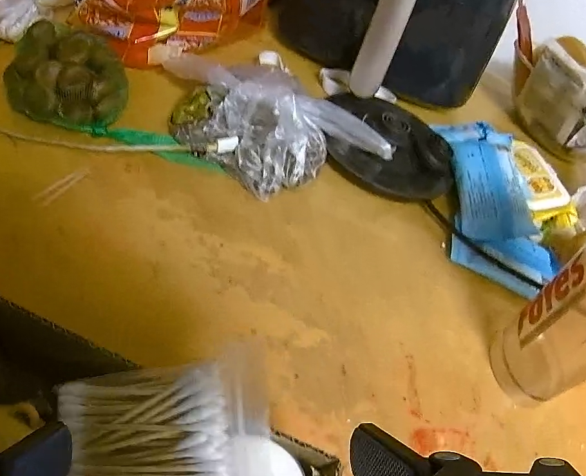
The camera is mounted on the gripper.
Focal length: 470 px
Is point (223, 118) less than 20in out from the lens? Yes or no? Yes
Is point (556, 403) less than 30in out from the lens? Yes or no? Yes
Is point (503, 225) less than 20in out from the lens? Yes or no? Yes
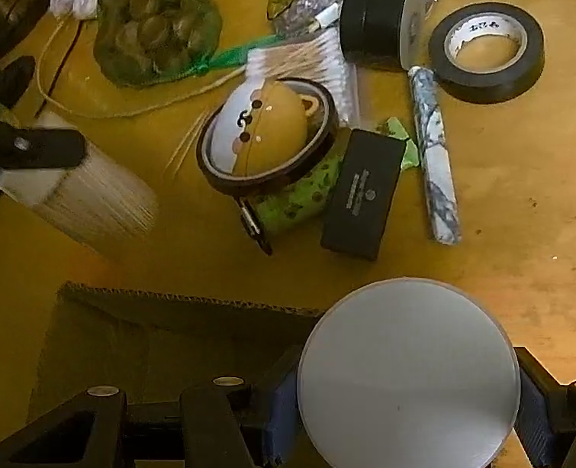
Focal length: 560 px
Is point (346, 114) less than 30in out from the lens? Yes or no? Yes
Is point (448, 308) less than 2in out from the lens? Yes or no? No
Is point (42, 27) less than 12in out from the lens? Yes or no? No
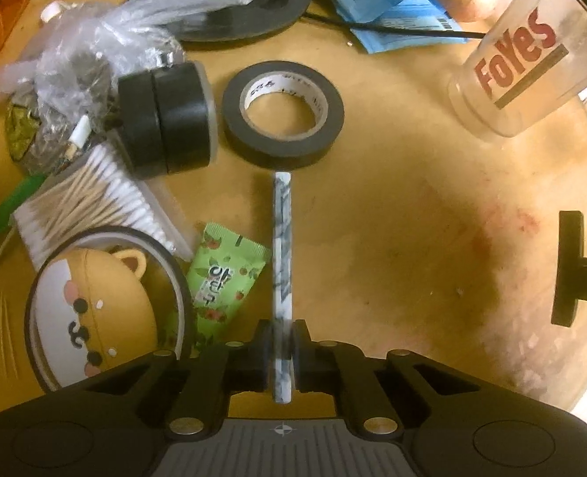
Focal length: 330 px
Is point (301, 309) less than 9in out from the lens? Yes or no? Yes
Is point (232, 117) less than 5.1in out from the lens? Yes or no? No
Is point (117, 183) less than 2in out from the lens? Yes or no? No
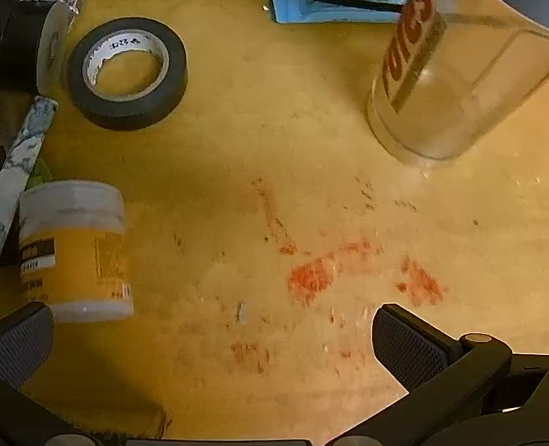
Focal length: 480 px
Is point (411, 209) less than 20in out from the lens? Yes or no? Yes
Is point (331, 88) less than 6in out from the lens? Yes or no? No
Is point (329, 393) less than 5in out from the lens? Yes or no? No
